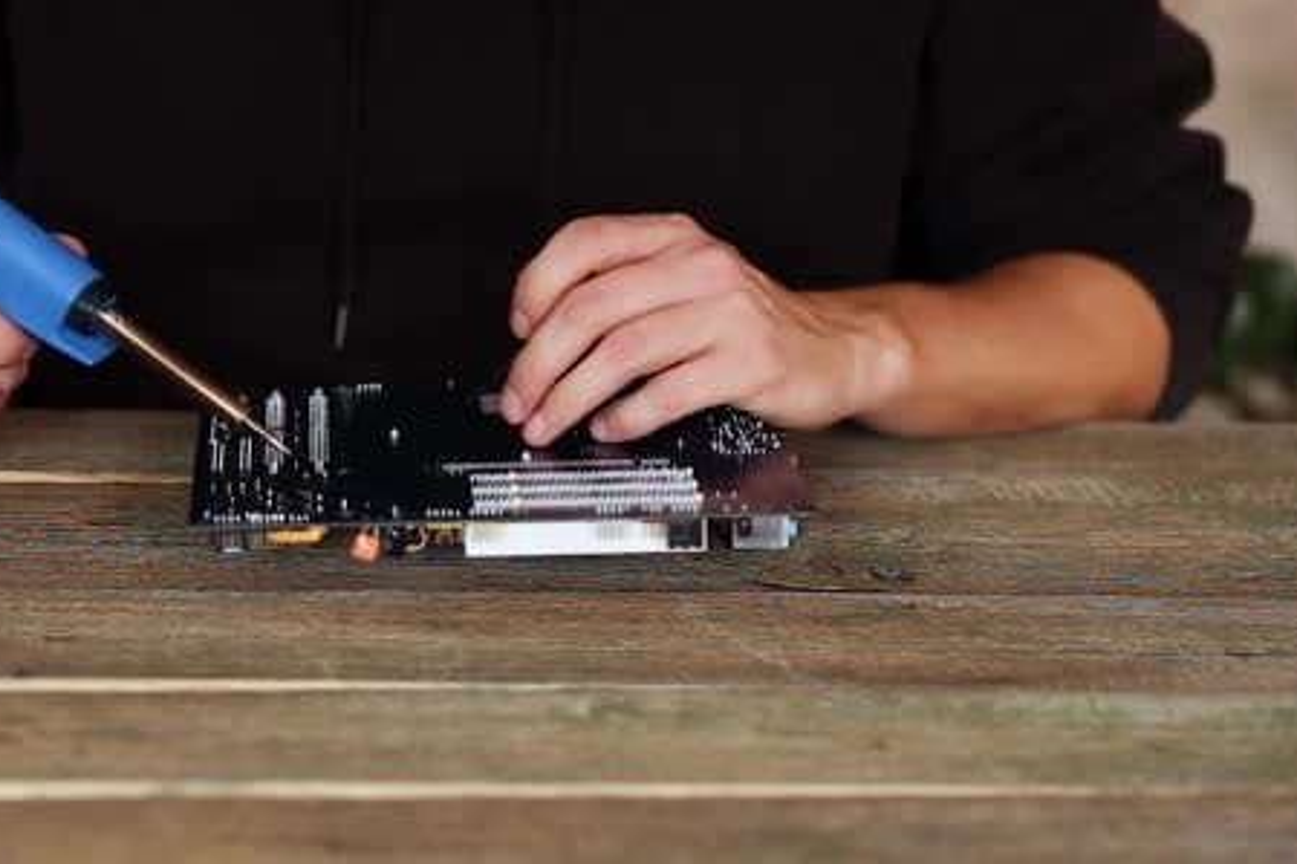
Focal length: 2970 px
What's the actual width across the metal soldering tip?
7 mm
I need the length of the electronic component.
1: 140 mm
2: 231 mm
2
How far is the metal soldering tip from me, looking through this camera?
1: 1139 mm
2: 2352 mm
3: 552 mm
4: 4855 mm
1
